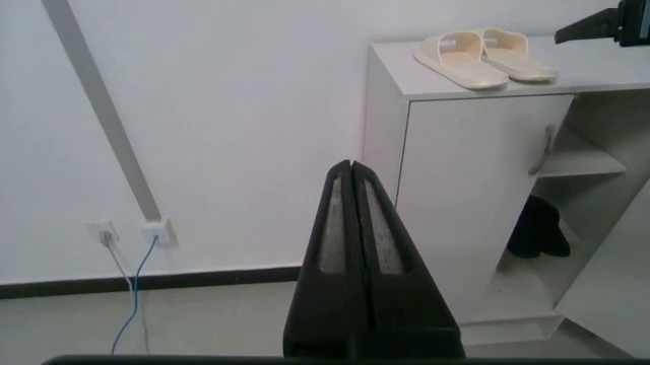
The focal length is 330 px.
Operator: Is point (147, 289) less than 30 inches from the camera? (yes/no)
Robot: no
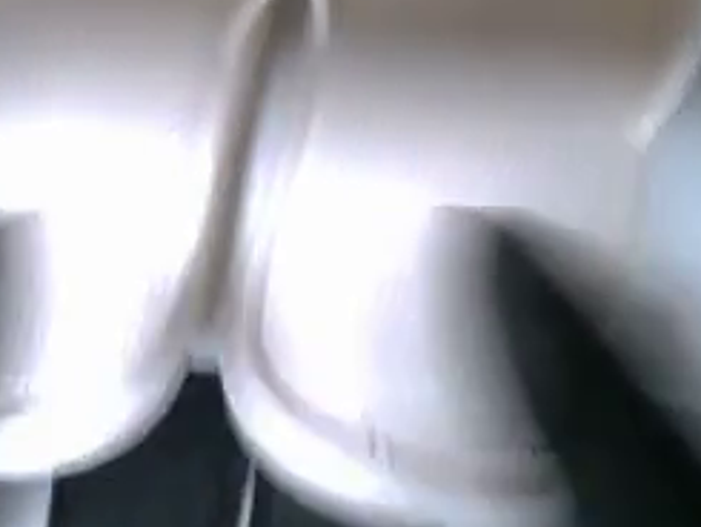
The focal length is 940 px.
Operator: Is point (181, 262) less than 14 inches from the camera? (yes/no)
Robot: yes
